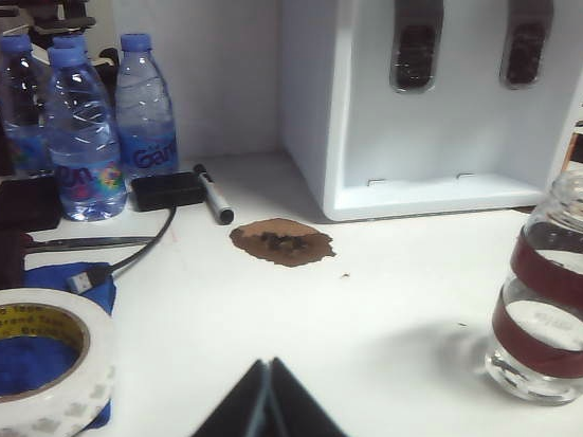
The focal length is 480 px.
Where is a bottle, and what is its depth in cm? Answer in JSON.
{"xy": [82, 137], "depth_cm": 47.6}
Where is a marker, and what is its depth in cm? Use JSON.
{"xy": [222, 212], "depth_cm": 50.0}
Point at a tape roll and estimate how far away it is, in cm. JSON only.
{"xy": [11, 428], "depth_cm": 25.2}
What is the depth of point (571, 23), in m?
0.43
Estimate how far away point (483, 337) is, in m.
0.35
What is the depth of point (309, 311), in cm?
38.1
